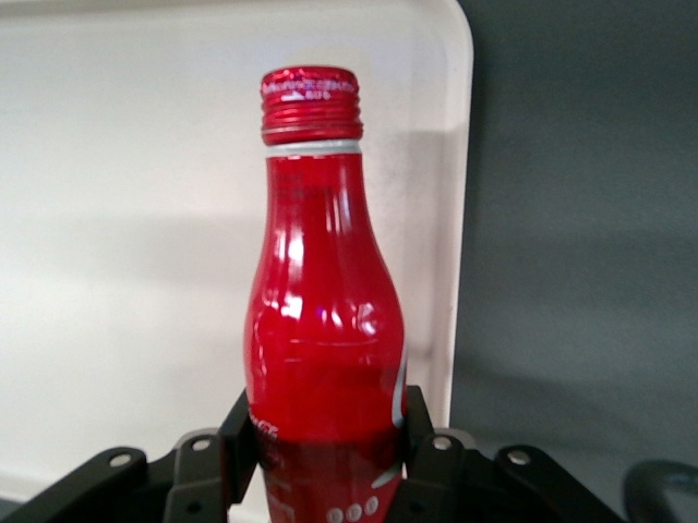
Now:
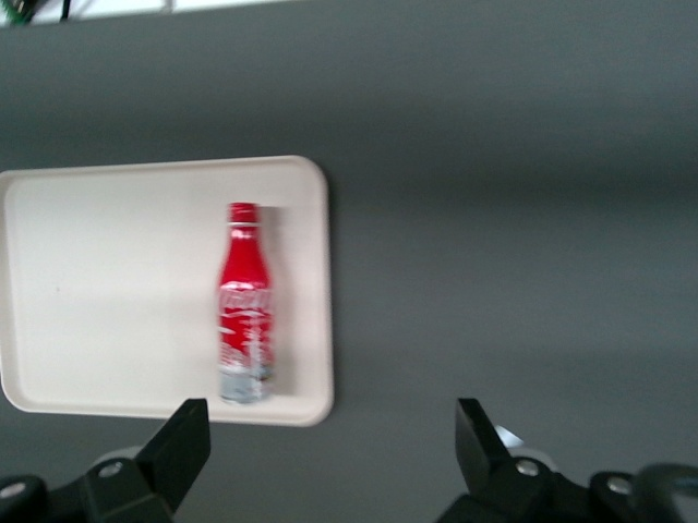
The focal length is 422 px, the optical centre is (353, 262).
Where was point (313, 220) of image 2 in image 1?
[452, 133]
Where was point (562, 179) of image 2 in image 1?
out of view
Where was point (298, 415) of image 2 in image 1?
out of view
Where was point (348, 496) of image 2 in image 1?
out of view
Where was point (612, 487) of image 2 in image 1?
on the gripper
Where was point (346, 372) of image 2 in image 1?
hidden
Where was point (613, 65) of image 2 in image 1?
out of view
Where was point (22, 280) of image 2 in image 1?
out of view
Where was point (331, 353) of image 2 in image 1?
hidden
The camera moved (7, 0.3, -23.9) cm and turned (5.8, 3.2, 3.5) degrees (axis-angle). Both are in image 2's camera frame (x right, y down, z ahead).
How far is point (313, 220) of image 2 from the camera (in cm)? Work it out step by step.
Same point in image 1: (452, 133)
Lens distortion: small
Without the rotation = (452, 133) rotated by (-5.8, -3.2, -3.5) degrees = (419, 175)
Parallax in x = 419 - 313 = 106 px
Pixels from centre = 419 - 353 = 66 px
Depth = (focal length × move right - pixels from centre × move ahead) / parallax = (422 × 7 - 66 × (-23.9)) / 106 = (2954 - (-1577.4)) / 106 = 4531.4 / 106 = 42.7 cm
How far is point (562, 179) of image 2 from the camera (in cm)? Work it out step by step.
Same point in image 1: out of view, so can't triangulate
Depth ≈ 39.1 cm
